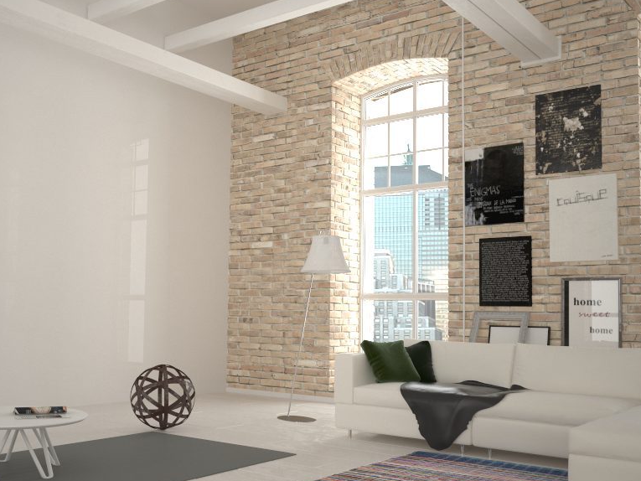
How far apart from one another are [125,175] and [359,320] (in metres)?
3.31

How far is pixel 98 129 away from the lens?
7.91 m

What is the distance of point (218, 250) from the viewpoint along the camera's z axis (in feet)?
31.0

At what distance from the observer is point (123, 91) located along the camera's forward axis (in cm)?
824

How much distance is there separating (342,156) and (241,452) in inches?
185

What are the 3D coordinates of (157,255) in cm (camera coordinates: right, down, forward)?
(-189, 17, 855)

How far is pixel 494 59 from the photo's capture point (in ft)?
25.9

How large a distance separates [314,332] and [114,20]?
4204mm

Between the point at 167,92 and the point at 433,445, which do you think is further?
the point at 167,92

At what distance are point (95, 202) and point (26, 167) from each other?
907 millimetres

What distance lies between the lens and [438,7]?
8278 millimetres

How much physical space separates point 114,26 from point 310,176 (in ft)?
9.26

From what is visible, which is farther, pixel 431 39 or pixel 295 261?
pixel 295 261

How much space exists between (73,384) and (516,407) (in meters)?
4.45

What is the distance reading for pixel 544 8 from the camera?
766cm

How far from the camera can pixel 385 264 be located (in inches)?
360

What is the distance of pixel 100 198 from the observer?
7881 millimetres

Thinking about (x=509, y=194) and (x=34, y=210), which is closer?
(x=34, y=210)

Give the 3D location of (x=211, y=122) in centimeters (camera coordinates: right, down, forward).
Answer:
(-139, -150, 946)

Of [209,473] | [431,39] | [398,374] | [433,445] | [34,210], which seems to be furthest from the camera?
[431,39]

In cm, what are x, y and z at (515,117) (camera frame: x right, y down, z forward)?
(190, -120, 770)

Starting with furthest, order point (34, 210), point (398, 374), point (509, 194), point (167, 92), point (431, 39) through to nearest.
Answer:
point (167, 92), point (431, 39), point (509, 194), point (34, 210), point (398, 374)

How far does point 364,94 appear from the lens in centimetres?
946
